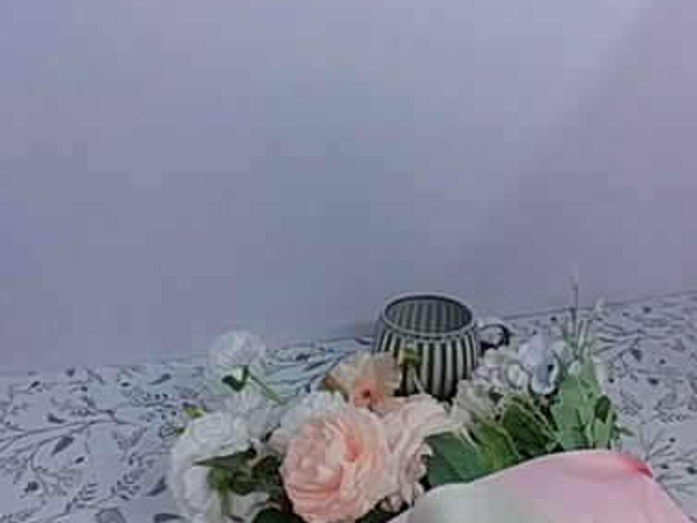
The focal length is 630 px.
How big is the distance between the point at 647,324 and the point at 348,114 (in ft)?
1.48

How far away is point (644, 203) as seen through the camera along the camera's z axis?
753mm

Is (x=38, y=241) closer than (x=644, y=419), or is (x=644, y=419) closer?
(x=644, y=419)

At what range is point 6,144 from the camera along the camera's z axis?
0.55m

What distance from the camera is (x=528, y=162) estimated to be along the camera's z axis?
0.69 m

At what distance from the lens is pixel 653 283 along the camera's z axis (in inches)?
31.62

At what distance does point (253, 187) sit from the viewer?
63.0 cm

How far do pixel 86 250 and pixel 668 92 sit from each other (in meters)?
0.70

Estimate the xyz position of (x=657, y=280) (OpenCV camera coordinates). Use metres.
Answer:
(0.425, 0.026, 0.803)

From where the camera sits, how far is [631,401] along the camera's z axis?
0.58 meters

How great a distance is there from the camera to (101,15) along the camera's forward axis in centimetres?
53.5

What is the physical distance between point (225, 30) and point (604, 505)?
1.669 feet

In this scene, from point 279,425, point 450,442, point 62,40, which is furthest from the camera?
point 62,40

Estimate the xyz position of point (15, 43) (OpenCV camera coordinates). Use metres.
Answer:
(-0.319, -0.201, 0.522)

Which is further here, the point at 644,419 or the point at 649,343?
the point at 649,343

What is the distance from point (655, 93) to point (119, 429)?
70.7 cm

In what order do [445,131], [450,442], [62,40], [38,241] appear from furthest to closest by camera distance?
1. [445,131]
2. [38,241]
3. [62,40]
4. [450,442]

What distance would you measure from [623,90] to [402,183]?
297 millimetres

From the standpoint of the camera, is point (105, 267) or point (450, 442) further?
point (105, 267)

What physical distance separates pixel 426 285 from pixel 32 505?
18.51 inches

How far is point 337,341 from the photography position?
71.0cm

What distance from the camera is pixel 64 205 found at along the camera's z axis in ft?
1.92

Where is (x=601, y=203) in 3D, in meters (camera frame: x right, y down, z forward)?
(0.310, -0.072, 0.735)
